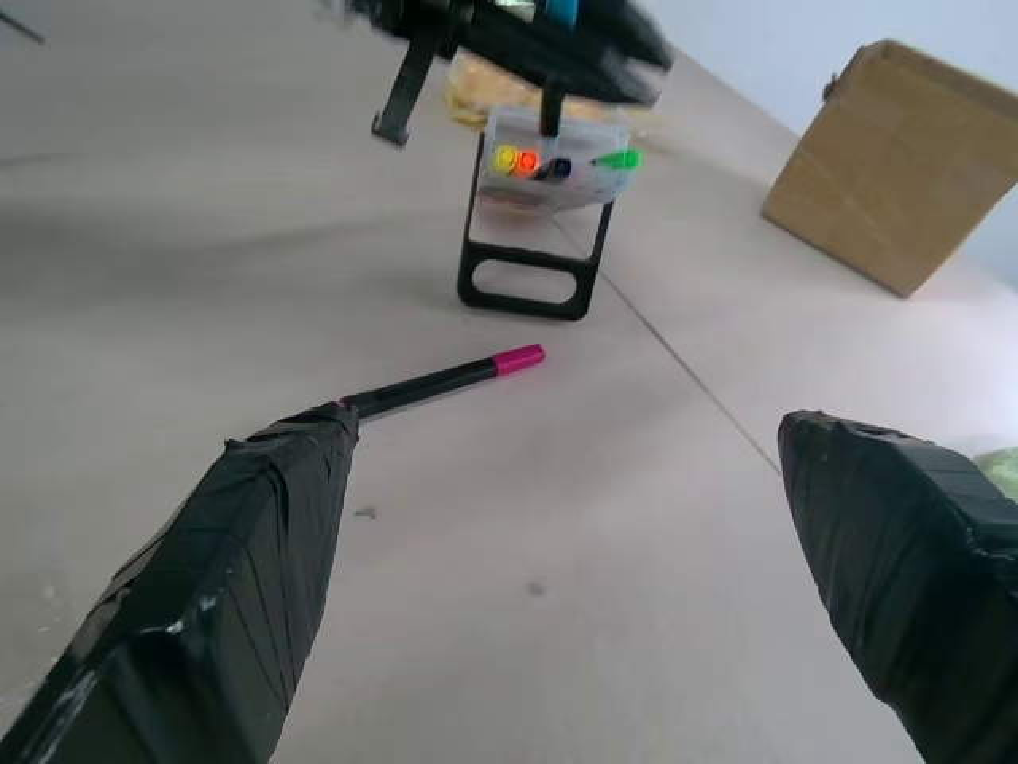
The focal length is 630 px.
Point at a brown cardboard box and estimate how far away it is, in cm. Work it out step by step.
Pixel: (907, 158)
Edge pixels: (849, 263), (959, 70)
Span in the image = √((959 − 849)² + (263 − 70)²) = 222 px
True span ≈ 15.3 cm
Depth = focal length × true span / span in the image = 630 × 15.3 / 222 = 43.4 cm
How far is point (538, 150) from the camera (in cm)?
28.4
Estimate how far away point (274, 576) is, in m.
0.07
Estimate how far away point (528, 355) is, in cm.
30.5
